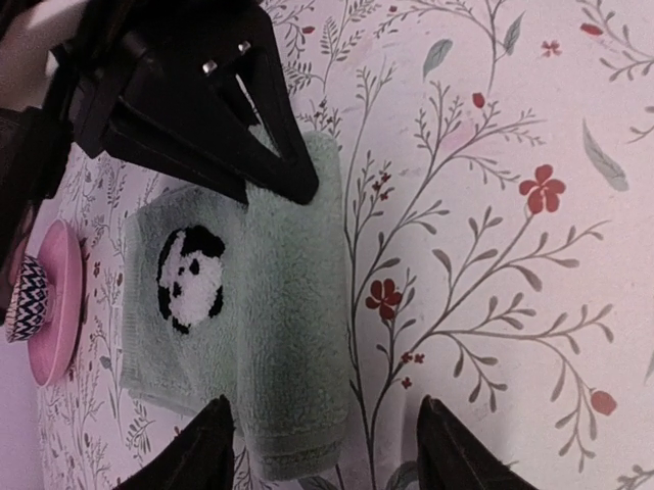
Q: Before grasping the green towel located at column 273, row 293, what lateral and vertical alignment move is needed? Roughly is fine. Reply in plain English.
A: Needs 2 cm left and 2 cm up to point at the green towel located at column 273, row 293.
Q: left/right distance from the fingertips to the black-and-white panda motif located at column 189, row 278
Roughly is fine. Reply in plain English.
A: 7 cm left.
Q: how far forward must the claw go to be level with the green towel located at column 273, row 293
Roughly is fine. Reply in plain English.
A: About 4 cm along the axis.
